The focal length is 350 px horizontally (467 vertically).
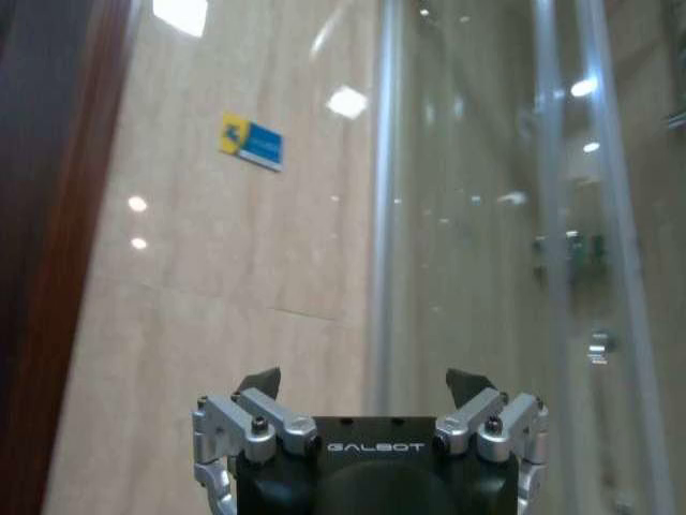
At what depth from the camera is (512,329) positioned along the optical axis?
506 millimetres

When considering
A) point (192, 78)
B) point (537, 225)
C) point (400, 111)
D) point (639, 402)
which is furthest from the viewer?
point (400, 111)

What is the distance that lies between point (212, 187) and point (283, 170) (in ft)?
0.466

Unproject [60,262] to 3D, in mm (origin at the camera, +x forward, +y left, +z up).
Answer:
(484, 403, -4)

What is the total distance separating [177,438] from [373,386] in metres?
0.362

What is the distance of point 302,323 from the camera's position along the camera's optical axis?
2.225 ft

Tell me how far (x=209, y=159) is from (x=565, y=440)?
62.9 cm

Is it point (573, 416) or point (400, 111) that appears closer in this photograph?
point (573, 416)

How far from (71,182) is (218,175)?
0.213m

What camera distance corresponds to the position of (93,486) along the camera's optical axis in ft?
1.569

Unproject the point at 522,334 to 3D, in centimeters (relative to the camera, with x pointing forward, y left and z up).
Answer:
(49.1, -24.5, -7.9)

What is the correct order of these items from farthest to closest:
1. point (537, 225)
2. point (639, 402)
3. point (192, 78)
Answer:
point (192, 78) → point (537, 225) → point (639, 402)

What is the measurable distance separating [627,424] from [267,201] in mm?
591

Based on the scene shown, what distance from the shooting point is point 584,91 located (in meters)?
0.484

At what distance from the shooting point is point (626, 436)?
1.259ft

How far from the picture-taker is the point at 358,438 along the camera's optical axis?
0.414 ft

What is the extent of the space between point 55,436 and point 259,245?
0.356 meters

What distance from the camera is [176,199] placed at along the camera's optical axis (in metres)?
0.588

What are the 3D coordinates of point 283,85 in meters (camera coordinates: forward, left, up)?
(0.729, 0.136, 0.272)

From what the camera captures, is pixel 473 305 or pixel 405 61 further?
pixel 405 61

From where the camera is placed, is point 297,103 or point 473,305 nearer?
point 473,305

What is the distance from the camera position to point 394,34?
0.892 metres

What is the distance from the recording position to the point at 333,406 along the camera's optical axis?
689 millimetres
